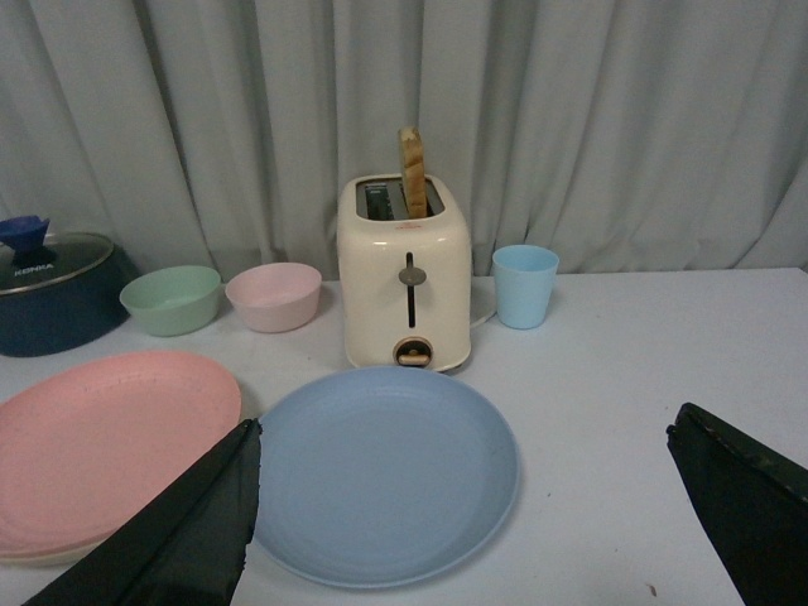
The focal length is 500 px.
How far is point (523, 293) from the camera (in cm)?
58.6
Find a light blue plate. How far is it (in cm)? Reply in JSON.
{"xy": [392, 463], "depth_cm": 43.0}
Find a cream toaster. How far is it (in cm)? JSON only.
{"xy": [405, 268], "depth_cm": 45.9}
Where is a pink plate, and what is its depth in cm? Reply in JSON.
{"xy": [99, 436], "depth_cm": 46.8}
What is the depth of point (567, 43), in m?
0.545
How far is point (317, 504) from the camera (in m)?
0.396
